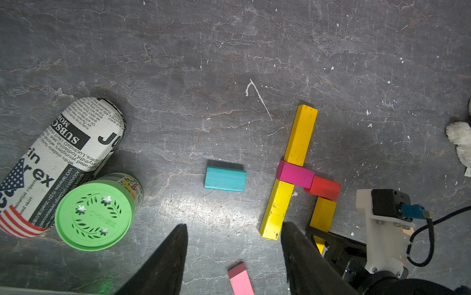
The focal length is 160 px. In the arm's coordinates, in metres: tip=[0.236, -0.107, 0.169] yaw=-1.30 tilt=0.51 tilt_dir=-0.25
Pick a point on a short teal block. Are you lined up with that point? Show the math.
Short teal block: pixel (223, 178)
Spot straight below the gripper: (207, 176)
Gap right in the picture ≈ 0.021 m
Gap up in the picture ≈ -0.005 m
Picture right, in the arm's axes = (cos(yaw), sin(yaw)) = (cos(-1.30), sin(-1.30)) = (0.267, -0.964)
Picture up, in the arm's axes = (-sin(yaw), cos(yaw)) = (0.964, 0.267)
Move = gap right × picture right + gap up × picture up = 0.021 × (0.267, -0.964) + (-0.005) × (0.964, 0.267) = (0.001, -0.022) m
New position = tip + move = (0.236, -0.107) + (0.001, -0.022) = (0.237, -0.129) m
Distance to move = √(0.001² + (-0.022)²) = 0.022 m
Lined up (within 0.02 m)? 0.022 ≥ 0.02, so no
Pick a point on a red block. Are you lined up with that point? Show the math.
Red block: pixel (324, 187)
Spot straight below the gripper: (207, 176)
Gap right in the picture ≈ 0.199 m
Gap up in the picture ≈ -0.031 m
Picture right, in the arm's axes = (cos(yaw), sin(yaw)) = (cos(-1.30), sin(-1.30)) = (0.267, -0.964)
Picture up, in the arm's axes = (-sin(yaw), cos(yaw)) = (0.964, 0.267)
Move = gap right × picture right + gap up × picture up = 0.199 × (0.267, -0.964) + (-0.031) × (0.964, 0.267) = (0.023, -0.200) m
New position = tip + move = (0.236, -0.107) + (0.023, -0.200) = (0.259, -0.307) m
Distance to move = √(0.023² + (-0.200)²) = 0.201 m
Lined up (within 0.02 m)? 0.201 ≥ 0.02, so no
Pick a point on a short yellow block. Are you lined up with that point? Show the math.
Short yellow block: pixel (282, 192)
Spot straight below the gripper: (207, 176)
Gap right in the picture ≈ 0.118 m
Gap up in the picture ≈ -0.032 m
Picture right, in the arm's axes = (cos(yaw), sin(yaw)) = (cos(-1.30), sin(-1.30)) = (0.267, -0.964)
Picture up, in the arm's axes = (-sin(yaw), cos(yaw)) = (0.964, 0.267)
Move = gap right × picture right + gap up × picture up = 0.118 × (0.267, -0.964) + (-0.032) × (0.964, 0.267) = (0.001, -0.122) m
New position = tip + move = (0.236, -0.107) + (0.001, -0.122) = (0.237, -0.229) m
Distance to move = √(0.001² + (-0.122)²) = 0.122 m
Lined up (within 0.02 m)? 0.122 ≥ 0.02, so no
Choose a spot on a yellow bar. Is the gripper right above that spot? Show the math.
Yellow bar: pixel (324, 209)
Spot straight below the gripper: (207, 176)
Gap right in the picture ≈ 0.200 m
Gap up in the picture ≈ -0.067 m
Picture right, in the arm's axes = (cos(yaw), sin(yaw)) = (cos(-1.30), sin(-1.30)) = (0.267, -0.964)
Picture up, in the arm's axes = (-sin(yaw), cos(yaw)) = (0.964, 0.267)
Move = gap right × picture right + gap up × picture up = 0.200 × (0.267, -0.964) + (-0.067) × (0.964, 0.267) = (-0.011, -0.211) m
New position = tip + move = (0.236, -0.107) + (-0.011, -0.211) = (0.225, -0.318) m
Distance to move = √((-0.011)² + (-0.211)²) = 0.211 m
Lined up (within 0.02 m)? 0.211 ≥ 0.02, so no
